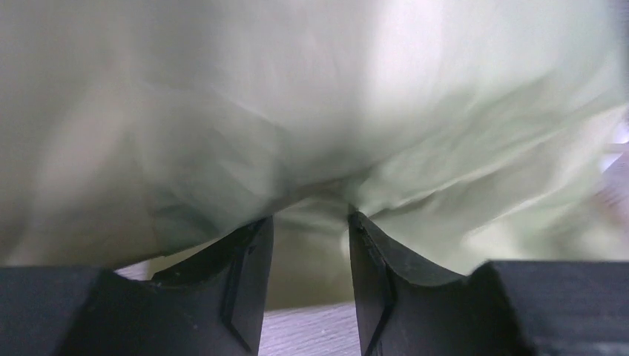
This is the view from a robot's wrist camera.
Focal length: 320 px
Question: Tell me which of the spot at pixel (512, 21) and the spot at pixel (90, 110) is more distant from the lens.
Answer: The spot at pixel (512, 21)

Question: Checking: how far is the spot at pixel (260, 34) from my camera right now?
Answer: 145 mm

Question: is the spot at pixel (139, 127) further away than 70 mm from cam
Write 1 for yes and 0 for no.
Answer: 1

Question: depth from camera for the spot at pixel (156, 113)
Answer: 144 mm

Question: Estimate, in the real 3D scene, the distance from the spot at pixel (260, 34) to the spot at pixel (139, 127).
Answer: 69 mm

